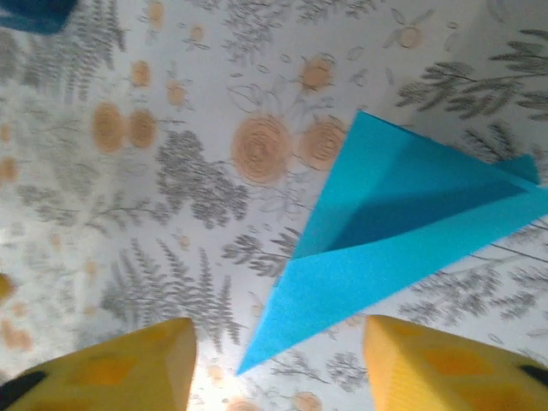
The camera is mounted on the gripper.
### How far is pixel (x=506, y=243) from the plane seen at (x=402, y=231)? Use centimetres.
about 4.9cm

### What's the camera's distance to the plane seen at (x=402, y=231)? Use centimetres.
about 14.5cm

### Is it pixel (x=429, y=350) or pixel (x=202, y=285) that's farther from the camera?
pixel (x=202, y=285)

### which of pixel (x=506, y=243) and pixel (x=369, y=388) does the camera see from farther away
pixel (x=369, y=388)

### What's the camera's distance to pixel (x=357, y=98)? Use centimetres.
about 17.2cm

### whats closer to the camera pixel (x=247, y=212) or pixel (x=422, y=122)
pixel (x=422, y=122)

### Pixel (x=422, y=122) is how far from pixel (x=202, y=285)? Use centimetres.
about 17.8cm

### How distant is pixel (x=369, y=388) from pixel (x=429, y=350)? Use centimetres.
about 14.2cm

